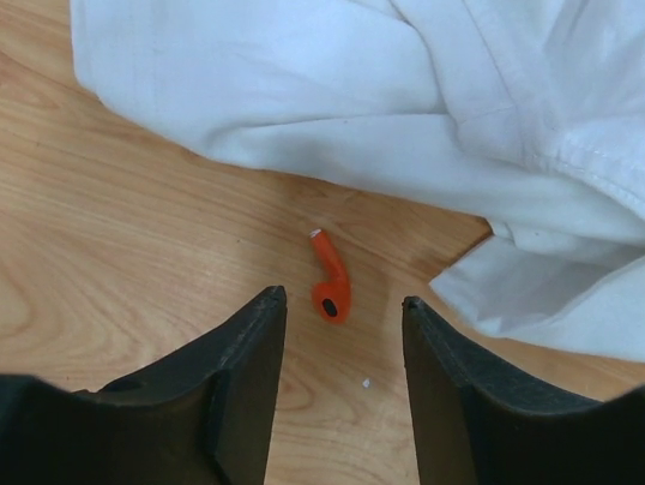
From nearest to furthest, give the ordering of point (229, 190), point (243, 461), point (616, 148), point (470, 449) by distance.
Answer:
point (470, 449) < point (243, 461) < point (616, 148) < point (229, 190)

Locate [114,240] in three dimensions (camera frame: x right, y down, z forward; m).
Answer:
(-0.071, -0.001, 0.164)

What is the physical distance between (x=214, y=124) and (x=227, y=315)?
65 millimetres

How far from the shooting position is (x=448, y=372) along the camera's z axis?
3.28 inches

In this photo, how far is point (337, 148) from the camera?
147 mm

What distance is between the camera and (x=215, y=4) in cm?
14.8

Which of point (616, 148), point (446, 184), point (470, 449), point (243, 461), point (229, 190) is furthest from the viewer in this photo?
point (229, 190)

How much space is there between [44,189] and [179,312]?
61 millimetres

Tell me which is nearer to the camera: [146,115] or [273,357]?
[273,357]

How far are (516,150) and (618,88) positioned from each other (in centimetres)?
3.1

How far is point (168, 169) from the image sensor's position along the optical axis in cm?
16.4

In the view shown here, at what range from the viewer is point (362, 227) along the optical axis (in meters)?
0.168

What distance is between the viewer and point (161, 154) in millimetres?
164

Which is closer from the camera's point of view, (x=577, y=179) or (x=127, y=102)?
(x=577, y=179)

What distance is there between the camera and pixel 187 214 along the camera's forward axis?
16.5 centimetres

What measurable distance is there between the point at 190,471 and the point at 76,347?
0.122 m

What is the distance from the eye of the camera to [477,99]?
13.9 centimetres

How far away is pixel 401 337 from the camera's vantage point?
0.560ft

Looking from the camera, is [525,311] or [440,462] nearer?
[440,462]

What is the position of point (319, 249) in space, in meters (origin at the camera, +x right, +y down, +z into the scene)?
(-0.001, 0.002, 0.164)

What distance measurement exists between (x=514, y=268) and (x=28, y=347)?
170mm

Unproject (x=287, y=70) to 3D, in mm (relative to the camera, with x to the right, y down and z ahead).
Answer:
(-11, -55, 150)

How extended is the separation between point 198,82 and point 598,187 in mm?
119
